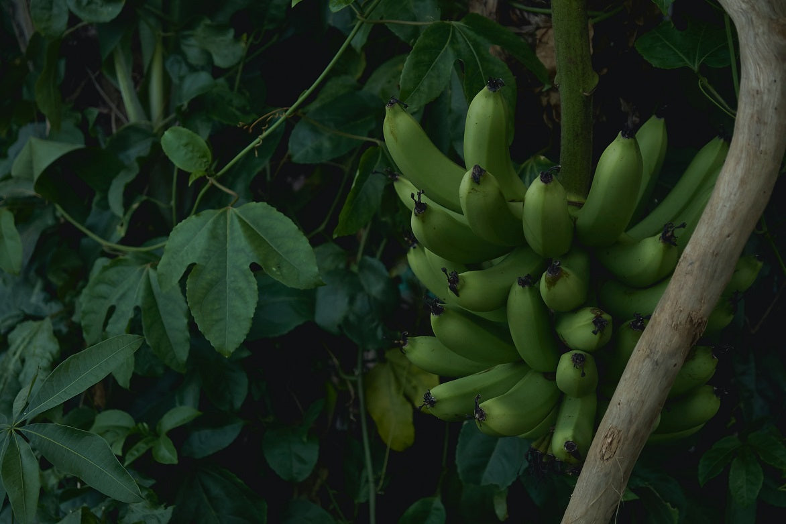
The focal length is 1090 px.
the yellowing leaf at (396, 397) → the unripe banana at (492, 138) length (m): 0.5
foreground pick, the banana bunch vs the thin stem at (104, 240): banana bunch
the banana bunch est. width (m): 0.4
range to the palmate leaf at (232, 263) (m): 1.2
